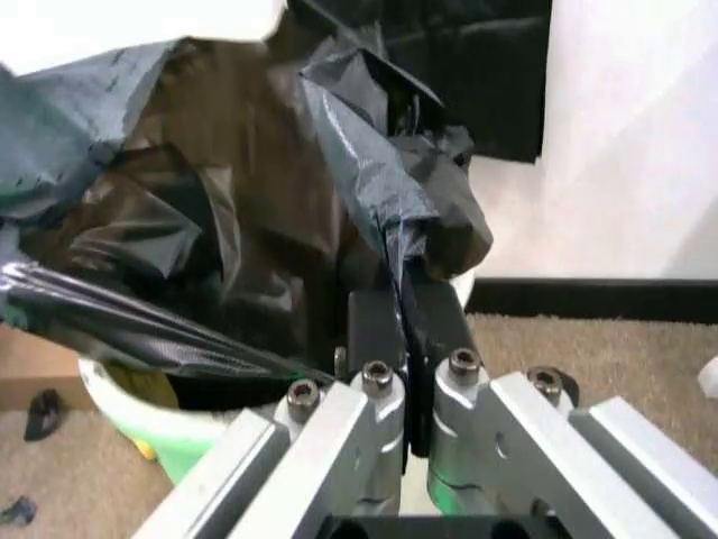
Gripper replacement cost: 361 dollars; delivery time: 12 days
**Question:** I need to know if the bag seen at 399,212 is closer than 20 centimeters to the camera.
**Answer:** Yep

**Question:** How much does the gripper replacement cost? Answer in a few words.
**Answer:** 361 dollars

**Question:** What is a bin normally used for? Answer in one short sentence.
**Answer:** It is used for collecting rubbish.

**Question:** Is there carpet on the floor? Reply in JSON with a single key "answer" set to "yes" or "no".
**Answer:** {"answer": "yes"}

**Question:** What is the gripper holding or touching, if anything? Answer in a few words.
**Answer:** A black plastic bag

